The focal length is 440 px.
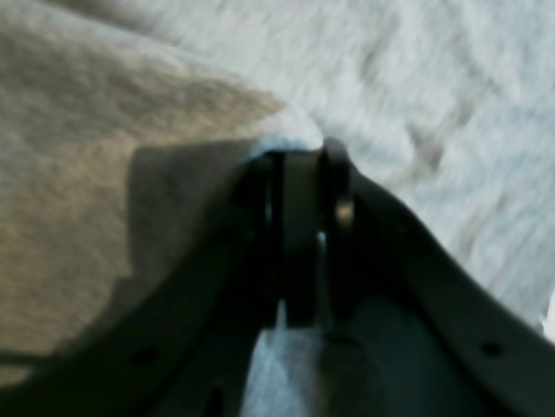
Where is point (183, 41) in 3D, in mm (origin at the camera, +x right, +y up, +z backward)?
(-33, 60, -155)

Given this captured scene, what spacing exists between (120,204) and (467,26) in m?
0.18

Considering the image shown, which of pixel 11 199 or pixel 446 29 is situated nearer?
pixel 11 199

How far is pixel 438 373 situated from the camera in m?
0.06

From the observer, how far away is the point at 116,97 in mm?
130

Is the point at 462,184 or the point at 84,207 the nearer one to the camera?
the point at 84,207

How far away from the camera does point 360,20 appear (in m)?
0.18

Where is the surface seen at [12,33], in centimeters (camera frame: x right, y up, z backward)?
(-7.7, 5.2, -13.1)

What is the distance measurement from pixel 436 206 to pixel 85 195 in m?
0.14

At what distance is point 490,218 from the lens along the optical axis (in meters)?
0.20

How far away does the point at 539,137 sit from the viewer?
213 mm

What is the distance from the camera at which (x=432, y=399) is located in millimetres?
64

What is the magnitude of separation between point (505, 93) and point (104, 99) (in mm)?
184

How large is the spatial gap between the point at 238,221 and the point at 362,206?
26 millimetres

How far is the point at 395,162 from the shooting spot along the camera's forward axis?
7.25 inches

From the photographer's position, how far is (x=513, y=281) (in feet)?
0.67

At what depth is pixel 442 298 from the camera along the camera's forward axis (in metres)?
0.07

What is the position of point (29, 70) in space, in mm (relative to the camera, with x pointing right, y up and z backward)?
(-73, 41, -134)

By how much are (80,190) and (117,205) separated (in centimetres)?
1.4

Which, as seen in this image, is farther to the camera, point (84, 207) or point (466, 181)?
point (466, 181)
